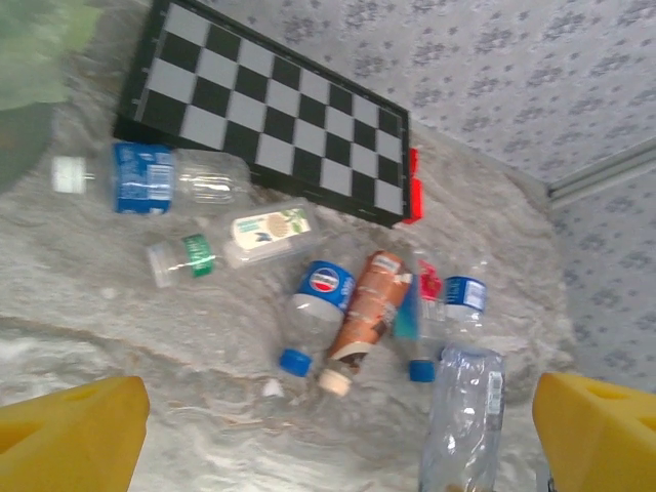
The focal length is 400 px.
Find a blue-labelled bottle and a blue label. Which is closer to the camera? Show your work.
Blue-labelled bottle: at (315, 310), depth: about 40.2 cm
Blue label: at (145, 166), depth: about 33.9 cm
Depths: 33.9 < 40.2
Answer: blue label
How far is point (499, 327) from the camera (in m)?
0.621
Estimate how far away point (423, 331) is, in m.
0.474
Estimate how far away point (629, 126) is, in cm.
69.8
